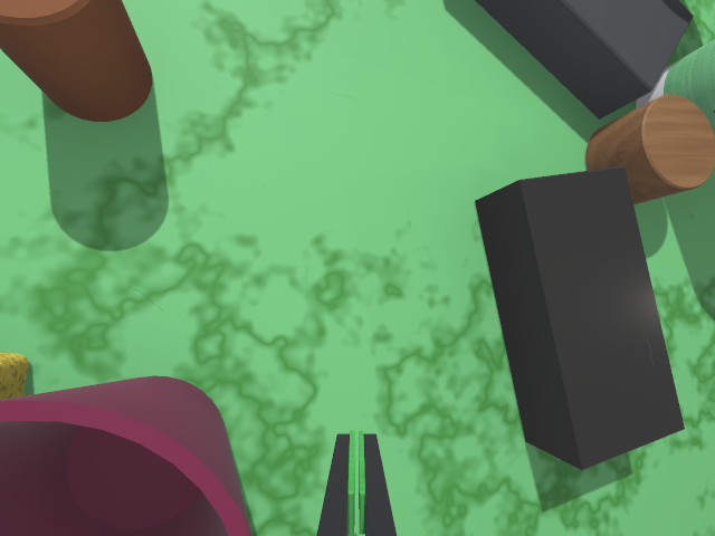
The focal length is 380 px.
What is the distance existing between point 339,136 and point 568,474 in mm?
189

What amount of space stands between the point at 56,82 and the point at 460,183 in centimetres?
15.5

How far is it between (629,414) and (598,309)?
0.043 metres

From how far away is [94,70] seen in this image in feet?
0.379

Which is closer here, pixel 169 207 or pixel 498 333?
pixel 169 207

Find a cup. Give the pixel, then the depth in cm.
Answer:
(116, 470), 13.0 cm

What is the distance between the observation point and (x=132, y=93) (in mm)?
136

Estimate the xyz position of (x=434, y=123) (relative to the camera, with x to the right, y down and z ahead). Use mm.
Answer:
(36, -68, 179)

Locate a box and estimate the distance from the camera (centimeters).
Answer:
(579, 315), 15.0 centimeters

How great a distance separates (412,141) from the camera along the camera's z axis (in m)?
0.176

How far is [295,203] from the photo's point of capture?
15.9cm

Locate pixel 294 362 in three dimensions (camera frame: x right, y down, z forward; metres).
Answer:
(-0.025, 0.038, 0.153)

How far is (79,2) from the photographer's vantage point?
96 mm

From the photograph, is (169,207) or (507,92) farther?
(507,92)

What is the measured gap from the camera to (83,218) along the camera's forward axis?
138 millimetres

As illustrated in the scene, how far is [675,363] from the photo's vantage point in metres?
0.204

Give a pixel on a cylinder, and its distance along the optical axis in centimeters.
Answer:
(78, 55), 10.7 centimeters

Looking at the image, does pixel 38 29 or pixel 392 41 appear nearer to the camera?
pixel 38 29

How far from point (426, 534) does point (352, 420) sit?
0.058 meters

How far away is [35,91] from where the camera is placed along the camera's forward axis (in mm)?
138
